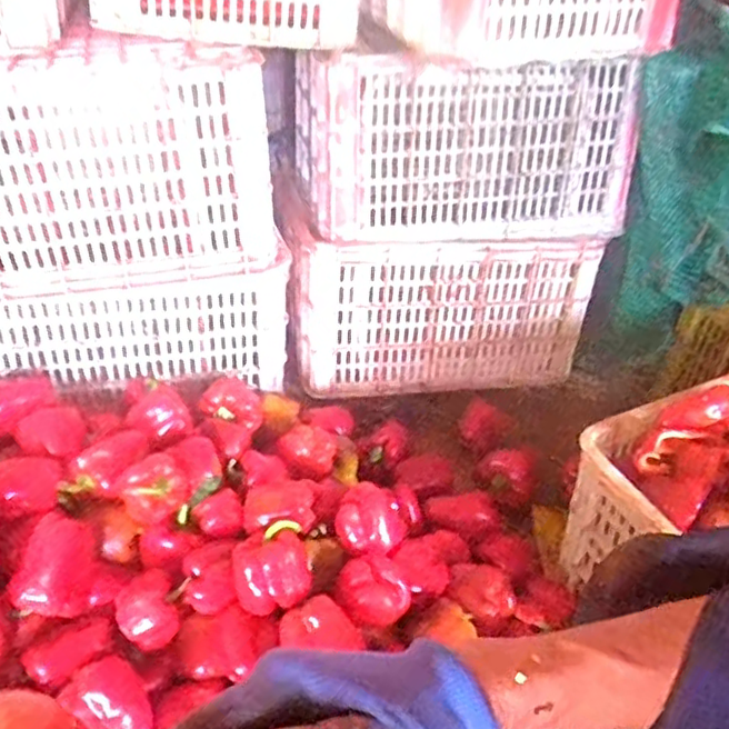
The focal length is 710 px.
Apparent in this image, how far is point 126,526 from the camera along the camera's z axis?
903 mm

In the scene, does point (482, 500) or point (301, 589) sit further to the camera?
point (482, 500)

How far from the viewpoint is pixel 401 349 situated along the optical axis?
1.262 m

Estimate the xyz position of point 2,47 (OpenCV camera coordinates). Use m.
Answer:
(-0.442, -0.388, 0.865)

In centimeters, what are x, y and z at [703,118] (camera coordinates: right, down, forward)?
(48.5, -35.2, 101.1)

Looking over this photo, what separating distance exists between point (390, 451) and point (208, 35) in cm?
67.5

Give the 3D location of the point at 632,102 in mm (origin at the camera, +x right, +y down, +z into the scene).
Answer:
(418, -408, 1102)

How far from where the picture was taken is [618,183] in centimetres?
119.6

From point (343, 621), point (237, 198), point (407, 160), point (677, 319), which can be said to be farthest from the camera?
point (677, 319)

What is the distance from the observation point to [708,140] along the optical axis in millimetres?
1043

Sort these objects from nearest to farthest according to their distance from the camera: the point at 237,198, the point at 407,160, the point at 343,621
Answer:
1. the point at 343,621
2. the point at 237,198
3. the point at 407,160

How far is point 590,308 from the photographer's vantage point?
4.386 feet

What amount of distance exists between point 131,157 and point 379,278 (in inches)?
16.93

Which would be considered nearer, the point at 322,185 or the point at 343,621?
the point at 343,621

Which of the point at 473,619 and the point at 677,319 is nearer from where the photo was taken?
the point at 473,619

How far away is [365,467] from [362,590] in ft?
1.236

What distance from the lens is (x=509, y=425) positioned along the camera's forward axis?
1356 mm

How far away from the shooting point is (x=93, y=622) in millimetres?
811

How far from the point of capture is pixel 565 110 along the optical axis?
1.094 m

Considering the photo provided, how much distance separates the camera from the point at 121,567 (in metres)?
0.887

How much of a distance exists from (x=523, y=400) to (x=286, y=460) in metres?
0.521

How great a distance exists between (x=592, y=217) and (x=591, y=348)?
11.72 inches

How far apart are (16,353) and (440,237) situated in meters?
0.677
